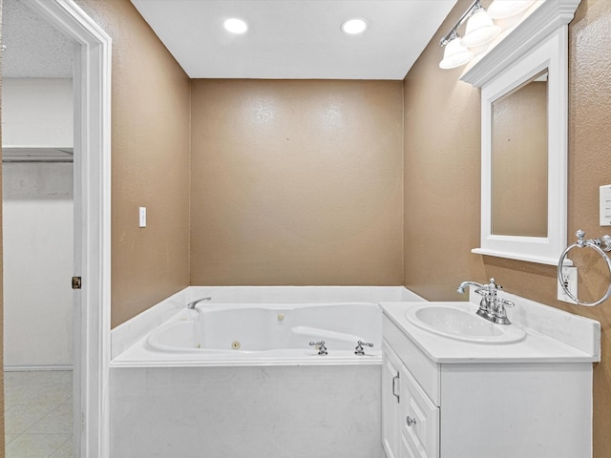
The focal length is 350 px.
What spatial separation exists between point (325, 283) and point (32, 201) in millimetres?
2604

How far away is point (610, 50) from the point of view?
1.00 metres

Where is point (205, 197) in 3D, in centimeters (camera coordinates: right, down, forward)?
(-82, -26, 290)

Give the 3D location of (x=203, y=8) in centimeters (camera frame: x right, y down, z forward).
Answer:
(-56, -122, 193)

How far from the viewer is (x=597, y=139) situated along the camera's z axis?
105 cm

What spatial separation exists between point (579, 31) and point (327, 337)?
225 centimetres

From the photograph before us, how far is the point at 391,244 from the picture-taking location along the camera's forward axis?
2.94 m

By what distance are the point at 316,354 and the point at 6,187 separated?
3.08 meters

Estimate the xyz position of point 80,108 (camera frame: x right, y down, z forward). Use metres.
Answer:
(-1.05, -0.56, 1.64)

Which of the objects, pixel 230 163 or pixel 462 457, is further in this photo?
pixel 230 163

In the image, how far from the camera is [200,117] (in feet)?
9.51

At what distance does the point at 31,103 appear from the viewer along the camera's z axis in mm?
2855

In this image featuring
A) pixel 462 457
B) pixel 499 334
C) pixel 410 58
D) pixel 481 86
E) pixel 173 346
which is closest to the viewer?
pixel 462 457

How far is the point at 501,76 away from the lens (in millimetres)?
1508

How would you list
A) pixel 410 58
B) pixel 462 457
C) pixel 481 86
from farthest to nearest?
pixel 410 58
pixel 481 86
pixel 462 457

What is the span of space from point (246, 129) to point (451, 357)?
241cm

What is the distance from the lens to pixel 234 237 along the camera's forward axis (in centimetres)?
291

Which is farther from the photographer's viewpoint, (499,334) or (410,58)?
(410,58)

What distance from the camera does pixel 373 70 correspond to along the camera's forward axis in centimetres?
271

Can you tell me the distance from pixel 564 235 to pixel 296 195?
78.8 inches

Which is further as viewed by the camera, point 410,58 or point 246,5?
point 410,58

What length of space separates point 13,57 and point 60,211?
3.93 feet

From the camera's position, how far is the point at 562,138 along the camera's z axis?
1.16 meters
